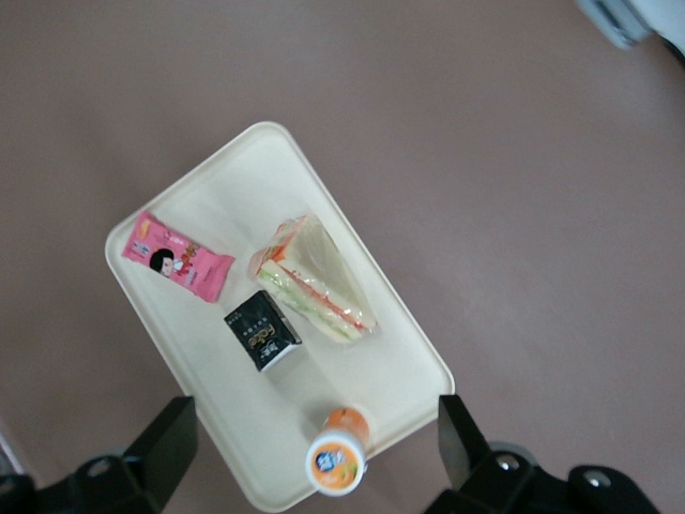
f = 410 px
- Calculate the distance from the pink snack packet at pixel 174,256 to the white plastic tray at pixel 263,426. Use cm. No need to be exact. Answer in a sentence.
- The straight-line distance between the pink snack packet at pixel 174,256 and the white plastic tray at pixel 263,426 is 22 centimetres.
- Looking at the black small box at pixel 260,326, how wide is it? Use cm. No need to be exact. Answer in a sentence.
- To grasp the black small box at pixel 260,326, the gripper must open about 5 centimetres.
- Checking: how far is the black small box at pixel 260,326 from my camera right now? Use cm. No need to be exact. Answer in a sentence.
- The camera sees the black small box at pixel 260,326 at a depth of 44 centimetres.
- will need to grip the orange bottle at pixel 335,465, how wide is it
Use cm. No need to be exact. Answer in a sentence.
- From the image, the width of the orange bottle at pixel 335,465 is estimated at 5 centimetres.
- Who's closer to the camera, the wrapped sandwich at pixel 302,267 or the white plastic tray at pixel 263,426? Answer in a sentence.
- Between the wrapped sandwich at pixel 302,267 and the white plastic tray at pixel 263,426, the one that comes first in depth is the wrapped sandwich.
